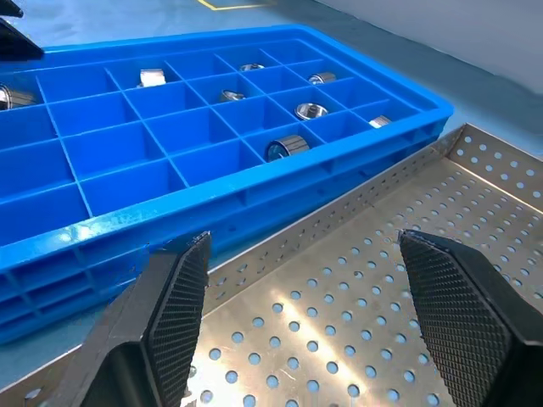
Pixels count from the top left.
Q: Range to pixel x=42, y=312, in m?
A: 0.173 m
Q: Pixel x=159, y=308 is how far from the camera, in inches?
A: 2.6 in
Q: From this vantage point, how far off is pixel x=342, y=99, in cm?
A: 36.5 cm
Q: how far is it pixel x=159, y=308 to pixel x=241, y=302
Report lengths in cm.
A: 14.6 cm
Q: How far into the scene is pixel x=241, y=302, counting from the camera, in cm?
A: 20.6 cm
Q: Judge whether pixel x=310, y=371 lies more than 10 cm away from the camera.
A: Yes
